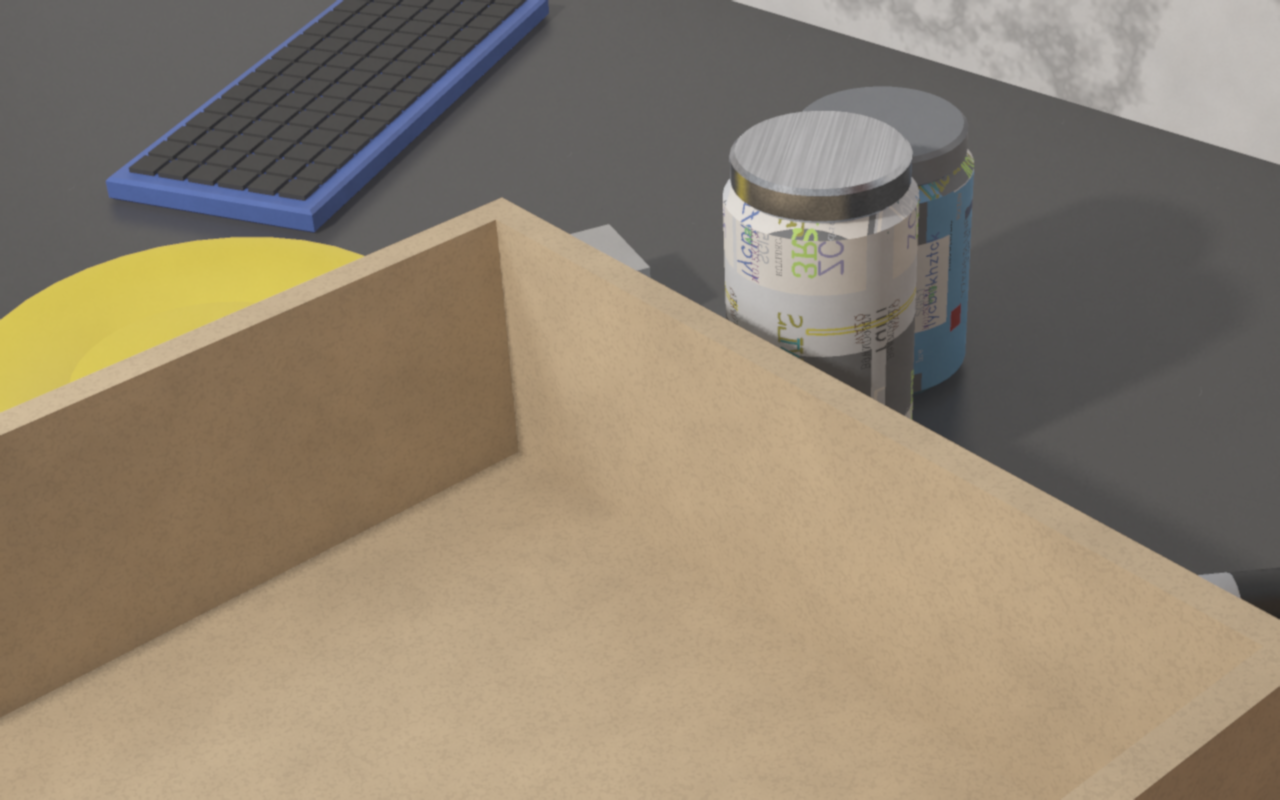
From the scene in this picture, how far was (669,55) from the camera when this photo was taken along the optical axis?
1.27 metres

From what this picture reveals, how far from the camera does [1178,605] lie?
63.4 cm

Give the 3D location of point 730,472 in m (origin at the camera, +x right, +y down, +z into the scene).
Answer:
(0.035, 0.028, 0.795)

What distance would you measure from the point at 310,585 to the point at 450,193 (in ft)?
1.13

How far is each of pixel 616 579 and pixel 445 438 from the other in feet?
0.34

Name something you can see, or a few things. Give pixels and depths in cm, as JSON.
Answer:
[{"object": "keyboard", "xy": [325, 110], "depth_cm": 118.9}]

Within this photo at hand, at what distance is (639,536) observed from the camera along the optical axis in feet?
2.83

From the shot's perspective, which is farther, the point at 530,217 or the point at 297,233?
the point at 297,233

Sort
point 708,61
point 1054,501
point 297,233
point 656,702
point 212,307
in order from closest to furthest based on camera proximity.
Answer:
point 1054,501 → point 656,702 → point 212,307 → point 297,233 → point 708,61

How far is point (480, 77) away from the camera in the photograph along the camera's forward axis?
4.123 feet

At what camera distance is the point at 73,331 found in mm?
1012

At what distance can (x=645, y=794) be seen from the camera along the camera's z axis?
0.74 m

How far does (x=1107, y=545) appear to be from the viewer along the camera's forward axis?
65.6cm

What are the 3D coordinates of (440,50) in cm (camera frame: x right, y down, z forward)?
(-12.0, -21.1, 125.2)

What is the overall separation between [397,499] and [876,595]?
230 mm

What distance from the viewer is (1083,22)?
116.1cm

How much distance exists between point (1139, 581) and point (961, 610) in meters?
0.09

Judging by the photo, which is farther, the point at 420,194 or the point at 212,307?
the point at 420,194
